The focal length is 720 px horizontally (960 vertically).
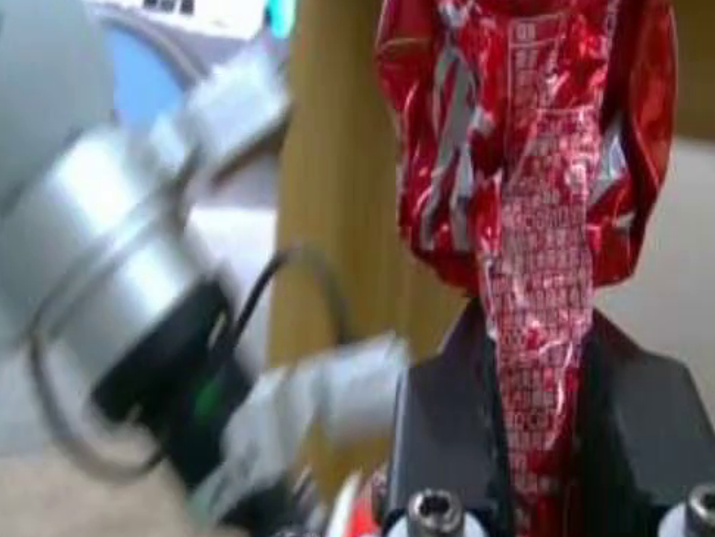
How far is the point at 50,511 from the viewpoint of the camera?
116.2 cm

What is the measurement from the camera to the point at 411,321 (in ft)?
3.480

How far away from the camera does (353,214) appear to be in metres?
0.993

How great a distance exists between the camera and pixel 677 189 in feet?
3.778

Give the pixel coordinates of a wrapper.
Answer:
(524,91)

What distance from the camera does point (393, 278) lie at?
104.3 centimetres

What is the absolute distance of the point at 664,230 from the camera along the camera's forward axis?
1.168 metres

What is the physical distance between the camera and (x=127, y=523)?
115.7 centimetres

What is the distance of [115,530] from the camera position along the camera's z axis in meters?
1.130
